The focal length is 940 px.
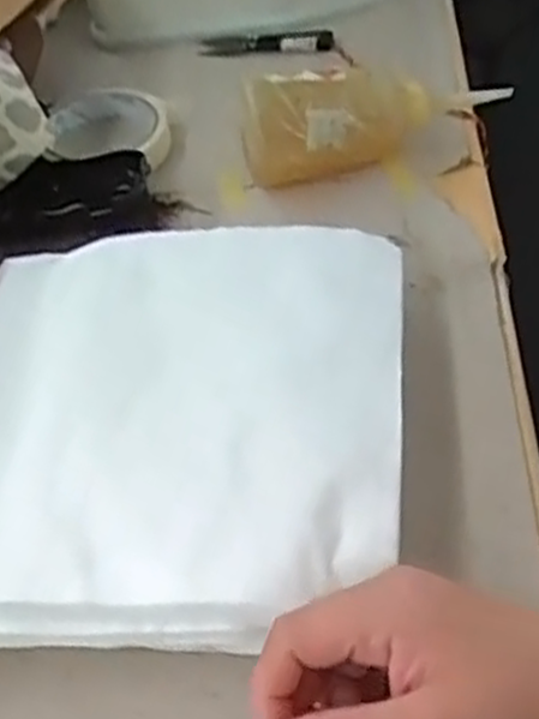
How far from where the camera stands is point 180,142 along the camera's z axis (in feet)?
2.144

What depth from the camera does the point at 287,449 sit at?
40.4 cm

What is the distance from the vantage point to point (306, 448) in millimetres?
406

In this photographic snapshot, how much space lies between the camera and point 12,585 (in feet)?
1.258

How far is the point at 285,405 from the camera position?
1.381 ft

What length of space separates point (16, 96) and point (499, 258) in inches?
12.14

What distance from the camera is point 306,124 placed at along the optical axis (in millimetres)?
574

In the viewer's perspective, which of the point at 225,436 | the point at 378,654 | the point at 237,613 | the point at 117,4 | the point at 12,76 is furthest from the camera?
the point at 117,4

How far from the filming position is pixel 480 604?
341 millimetres

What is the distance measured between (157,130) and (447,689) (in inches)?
17.89

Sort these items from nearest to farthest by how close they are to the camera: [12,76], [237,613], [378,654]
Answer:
[378,654] → [237,613] → [12,76]

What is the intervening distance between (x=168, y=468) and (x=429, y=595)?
12.6 centimetres

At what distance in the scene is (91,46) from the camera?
29.19 inches

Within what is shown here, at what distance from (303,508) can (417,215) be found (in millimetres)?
258

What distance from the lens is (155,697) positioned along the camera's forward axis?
390 millimetres

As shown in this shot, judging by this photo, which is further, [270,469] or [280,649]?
[270,469]

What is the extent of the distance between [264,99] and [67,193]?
139mm

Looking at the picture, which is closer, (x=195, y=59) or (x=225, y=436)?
(x=225, y=436)

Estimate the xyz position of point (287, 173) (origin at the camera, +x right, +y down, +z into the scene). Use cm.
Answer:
(1.2, -11.7, 60.3)

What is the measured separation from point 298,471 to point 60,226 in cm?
27.5

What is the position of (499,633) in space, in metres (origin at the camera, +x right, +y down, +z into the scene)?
(0.082, 0.098, 0.328)

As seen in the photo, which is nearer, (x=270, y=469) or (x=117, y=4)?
(x=270, y=469)

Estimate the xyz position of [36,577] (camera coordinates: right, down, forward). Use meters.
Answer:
(-0.094, 0.089, 0.384)
